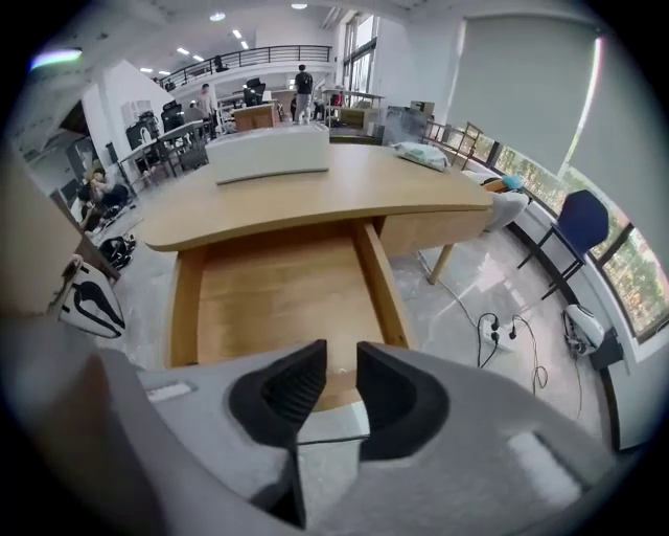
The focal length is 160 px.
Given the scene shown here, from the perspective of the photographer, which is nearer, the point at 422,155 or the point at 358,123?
the point at 422,155

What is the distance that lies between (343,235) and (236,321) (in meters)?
0.261

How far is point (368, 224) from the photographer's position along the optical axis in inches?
10.50

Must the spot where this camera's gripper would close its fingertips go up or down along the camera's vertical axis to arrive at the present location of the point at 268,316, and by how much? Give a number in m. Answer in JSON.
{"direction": "down", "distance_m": 0.035}

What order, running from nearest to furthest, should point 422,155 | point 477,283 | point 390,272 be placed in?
point 390,272 < point 422,155 < point 477,283

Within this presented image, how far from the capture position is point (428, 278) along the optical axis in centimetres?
70.7

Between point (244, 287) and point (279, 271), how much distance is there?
71 mm

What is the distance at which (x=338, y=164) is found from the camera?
1.168 ft

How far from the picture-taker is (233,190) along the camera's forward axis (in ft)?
0.842

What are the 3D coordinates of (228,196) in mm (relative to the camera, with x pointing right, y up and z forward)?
(-198, 120, 240)

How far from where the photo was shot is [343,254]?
308 millimetres

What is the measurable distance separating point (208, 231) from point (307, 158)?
23.4 cm

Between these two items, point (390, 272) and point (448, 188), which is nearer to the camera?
point (390, 272)

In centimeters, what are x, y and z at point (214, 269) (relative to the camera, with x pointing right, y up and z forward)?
(-24.4, -1.3, 26.7)

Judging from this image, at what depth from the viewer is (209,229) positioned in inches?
7.10

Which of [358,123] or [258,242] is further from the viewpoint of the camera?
[358,123]

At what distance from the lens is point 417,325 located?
0.561 meters

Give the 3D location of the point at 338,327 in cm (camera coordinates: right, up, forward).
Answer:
(0.0, -10.3, 24.4)

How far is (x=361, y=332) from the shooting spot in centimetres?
24.3

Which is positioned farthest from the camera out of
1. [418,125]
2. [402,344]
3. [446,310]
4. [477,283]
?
[418,125]

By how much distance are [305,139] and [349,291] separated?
301mm

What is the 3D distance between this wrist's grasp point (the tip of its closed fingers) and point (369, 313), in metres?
0.167

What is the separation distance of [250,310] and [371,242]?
23.1cm

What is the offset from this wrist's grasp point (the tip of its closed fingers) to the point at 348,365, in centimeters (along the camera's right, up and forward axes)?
(2.3, -10.3, 10.9)

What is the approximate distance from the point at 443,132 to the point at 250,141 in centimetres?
295.7

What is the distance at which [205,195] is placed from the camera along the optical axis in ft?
0.815

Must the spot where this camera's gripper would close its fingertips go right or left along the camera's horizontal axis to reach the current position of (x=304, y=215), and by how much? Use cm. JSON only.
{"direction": "left", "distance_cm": 3.8}
